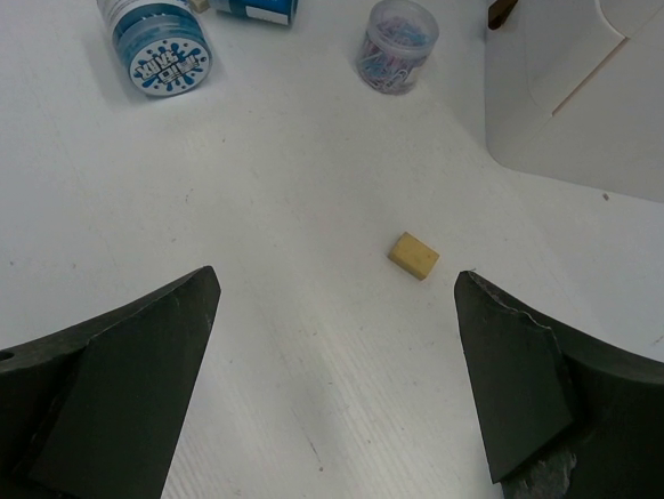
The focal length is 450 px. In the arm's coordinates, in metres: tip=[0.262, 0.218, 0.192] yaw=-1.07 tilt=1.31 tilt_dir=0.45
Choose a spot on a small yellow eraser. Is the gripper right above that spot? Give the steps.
Small yellow eraser: pixel (413, 256)
Where the gripper would land: (297, 356)
Error right in the image ≈ 0.080 m
Error up in the image ≈ 0.074 m
Image right, in the arm's axes = (cos(yaw), sin(yaw)) = (cos(-1.07), sin(-1.07)) = (0.480, -0.877)
Image up, in the arm's axes = (-sin(yaw), cos(yaw)) = (0.877, 0.480)
Move = error right × image right + error up × image up = 0.080 × (0.480, -0.877) + 0.074 × (0.877, 0.480) = (0.103, -0.035) m
Goal = tip + move = (0.262, 0.218) + (0.103, -0.035) = (0.365, 0.183) m
Length of the move = √(0.103² + (-0.035)²) = 0.109 m
Lined up (within 0.02 m)? 0.109 ≥ 0.02, so no
